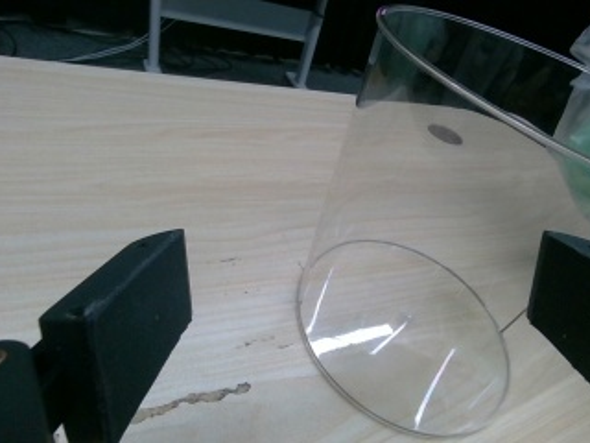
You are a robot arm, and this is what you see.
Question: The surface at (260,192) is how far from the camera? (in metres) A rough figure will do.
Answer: About 0.31 metres.

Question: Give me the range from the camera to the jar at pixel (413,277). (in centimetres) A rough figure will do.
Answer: About 14 centimetres.

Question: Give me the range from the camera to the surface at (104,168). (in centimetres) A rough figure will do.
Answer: About 28 centimetres.

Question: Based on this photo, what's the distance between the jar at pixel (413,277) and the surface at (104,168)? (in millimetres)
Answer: About 231 millimetres.

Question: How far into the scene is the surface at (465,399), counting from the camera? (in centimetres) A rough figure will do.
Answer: About 17 centimetres.

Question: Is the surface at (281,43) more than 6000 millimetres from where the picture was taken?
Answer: No.

